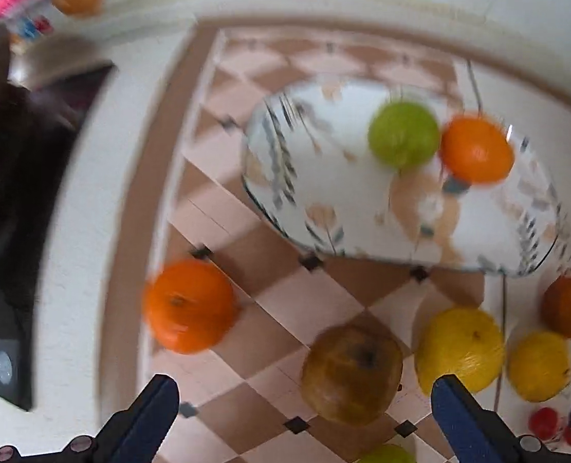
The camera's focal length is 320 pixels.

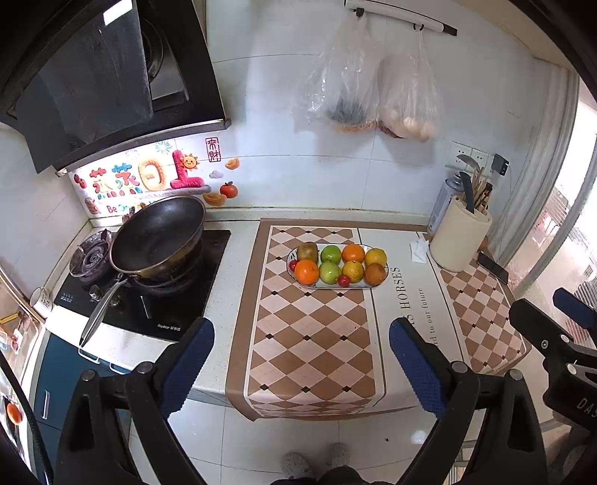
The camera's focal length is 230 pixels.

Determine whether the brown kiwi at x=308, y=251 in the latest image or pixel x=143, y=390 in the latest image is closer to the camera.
Pixel x=143, y=390 in the latest image, it seems.
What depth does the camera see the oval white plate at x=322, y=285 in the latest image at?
Looks like 57.9cm.
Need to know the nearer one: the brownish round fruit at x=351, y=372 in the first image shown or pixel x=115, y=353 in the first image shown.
The brownish round fruit at x=351, y=372 in the first image shown, I think.
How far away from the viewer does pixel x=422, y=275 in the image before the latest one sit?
Close to 22.1cm.
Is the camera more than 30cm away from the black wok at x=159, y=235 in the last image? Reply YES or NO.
YES
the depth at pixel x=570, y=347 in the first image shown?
19.2cm from the camera.
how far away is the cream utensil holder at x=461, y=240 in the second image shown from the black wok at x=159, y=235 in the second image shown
About 90.9cm apart.
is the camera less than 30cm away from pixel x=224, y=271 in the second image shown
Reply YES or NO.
NO
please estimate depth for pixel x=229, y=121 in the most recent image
Roughly 50.2cm from the viewpoint.
